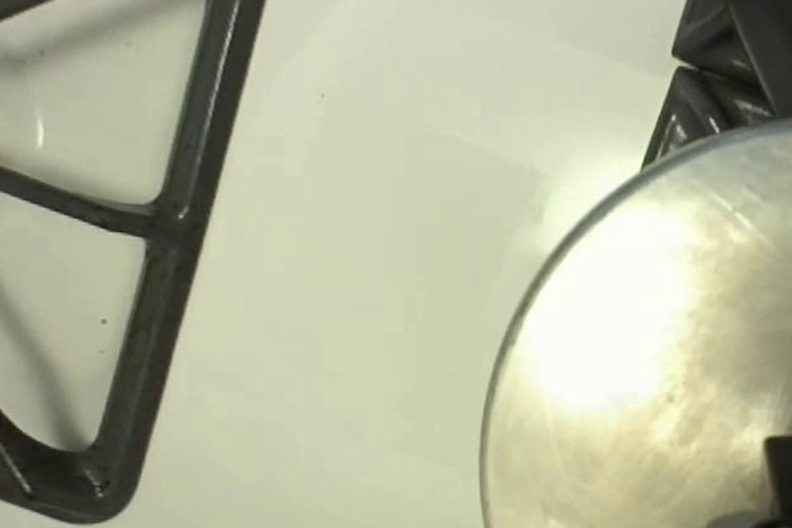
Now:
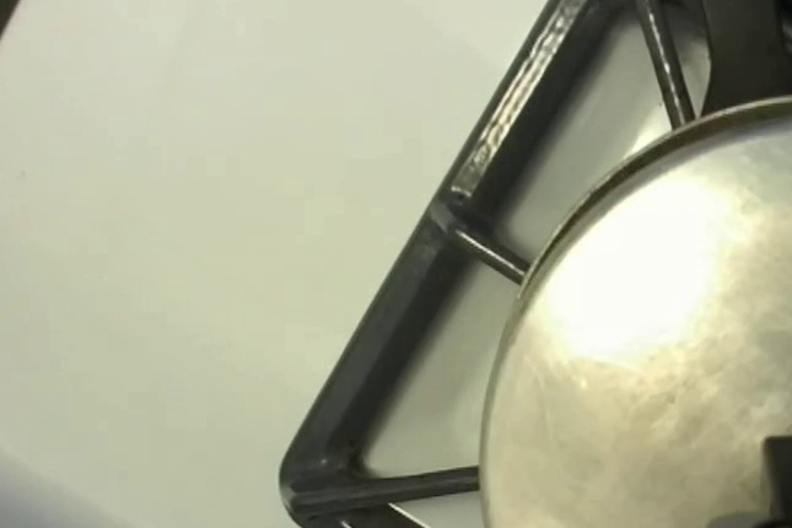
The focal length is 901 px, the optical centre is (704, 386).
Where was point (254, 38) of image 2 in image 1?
[394, 263]
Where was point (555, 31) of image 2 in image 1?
hidden
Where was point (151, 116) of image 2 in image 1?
[320, 349]
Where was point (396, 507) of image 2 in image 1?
out of view
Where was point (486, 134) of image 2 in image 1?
hidden
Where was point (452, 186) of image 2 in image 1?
hidden
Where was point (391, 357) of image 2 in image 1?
hidden
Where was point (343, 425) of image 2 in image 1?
out of view
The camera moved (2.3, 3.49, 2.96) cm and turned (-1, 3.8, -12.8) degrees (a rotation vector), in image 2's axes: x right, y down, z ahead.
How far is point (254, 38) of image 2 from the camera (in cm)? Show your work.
In image 1: (394, 263)
Lens distortion: small
With the camera's turn undone = (394, 263) rotated by (1, -3.8, 12.8) degrees = (363, 170)
Shift in y = 170 − 38 = 132 px
Pixels from centre = 170 − 386 = -216 px
Depth = (focal length × move down − pixels from centre × move ahead) ÷ shift = (901 × 3.49 − (-216) × 2.96) ÷ 132 = (3144.49 − (-639.36)) ÷ 132 = 3783.85 ÷ 132 = 28.7 cm
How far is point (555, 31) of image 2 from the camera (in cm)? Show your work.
In image 1: hidden, so can't triangulate
Depth ≈ 28.4 cm
